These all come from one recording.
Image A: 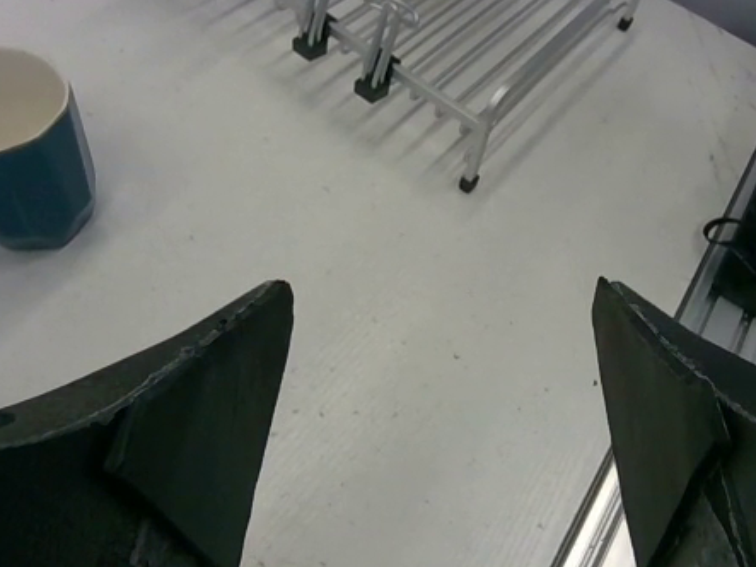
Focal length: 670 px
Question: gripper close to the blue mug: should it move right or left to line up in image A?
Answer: Left.

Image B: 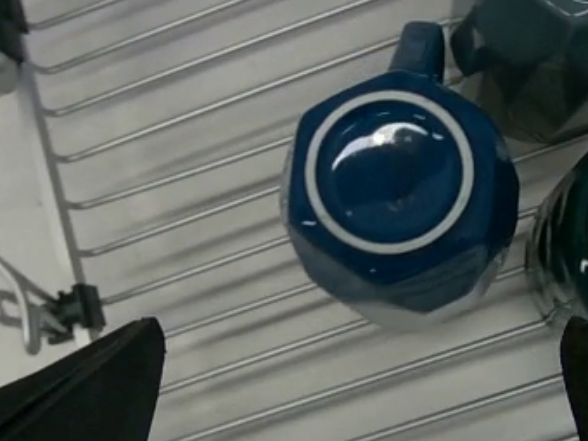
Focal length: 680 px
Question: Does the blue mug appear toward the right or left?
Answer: Right.

